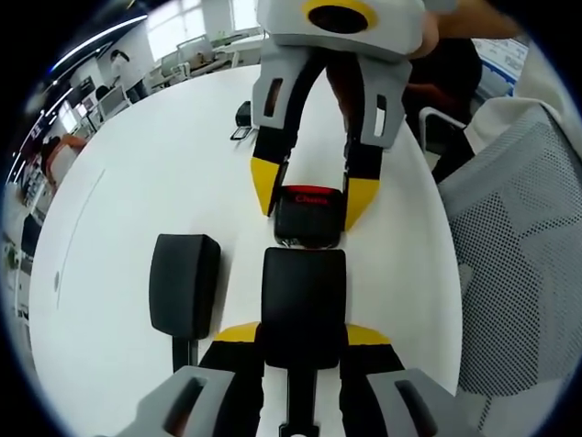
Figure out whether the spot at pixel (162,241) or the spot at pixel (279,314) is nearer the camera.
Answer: Closer: the spot at pixel (279,314)
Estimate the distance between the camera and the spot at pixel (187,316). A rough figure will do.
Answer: Estimated at 10 cm.
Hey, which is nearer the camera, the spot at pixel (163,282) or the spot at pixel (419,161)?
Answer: The spot at pixel (163,282), I think.
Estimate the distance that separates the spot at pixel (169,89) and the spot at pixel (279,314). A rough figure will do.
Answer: About 67 cm, straight-line.
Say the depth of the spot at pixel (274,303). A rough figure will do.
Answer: Its depth is about 10 cm.
